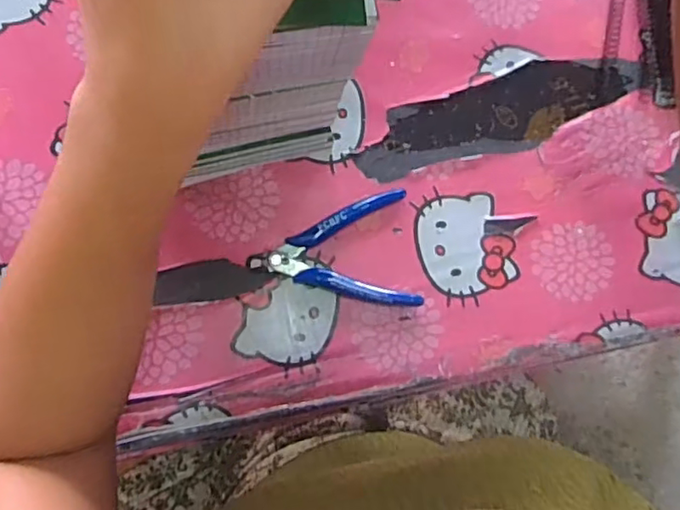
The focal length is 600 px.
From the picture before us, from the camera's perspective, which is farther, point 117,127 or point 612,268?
point 612,268

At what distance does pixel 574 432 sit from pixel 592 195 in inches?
39.52

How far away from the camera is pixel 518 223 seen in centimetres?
46.6

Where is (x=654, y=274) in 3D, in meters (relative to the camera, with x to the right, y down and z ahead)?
(0.247, 0.016, 0.470)

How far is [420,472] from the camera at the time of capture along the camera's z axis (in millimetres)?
284

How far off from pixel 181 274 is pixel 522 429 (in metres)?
0.359

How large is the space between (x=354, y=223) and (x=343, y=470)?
0.659 ft

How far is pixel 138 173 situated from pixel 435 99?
31.5 centimetres

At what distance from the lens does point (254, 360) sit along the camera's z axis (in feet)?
1.384

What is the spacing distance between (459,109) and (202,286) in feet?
0.804

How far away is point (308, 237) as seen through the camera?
44.0 cm

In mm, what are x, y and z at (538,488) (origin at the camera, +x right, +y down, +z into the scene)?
(88, 103, 266)

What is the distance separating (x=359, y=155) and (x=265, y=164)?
0.072 m

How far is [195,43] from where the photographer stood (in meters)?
0.195

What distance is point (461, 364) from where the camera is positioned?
437mm

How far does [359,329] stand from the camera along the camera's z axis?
434mm

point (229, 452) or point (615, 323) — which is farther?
point (229, 452)

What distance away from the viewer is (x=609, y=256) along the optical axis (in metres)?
0.468

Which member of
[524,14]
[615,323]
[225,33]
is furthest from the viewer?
[524,14]

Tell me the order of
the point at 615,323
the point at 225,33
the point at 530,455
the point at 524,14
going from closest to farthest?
the point at 225,33
the point at 530,455
the point at 615,323
the point at 524,14

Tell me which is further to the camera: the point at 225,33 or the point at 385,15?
the point at 385,15

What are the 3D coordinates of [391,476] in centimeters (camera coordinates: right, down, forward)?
(2.4, 10.5, 28.5)

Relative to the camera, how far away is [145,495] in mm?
521
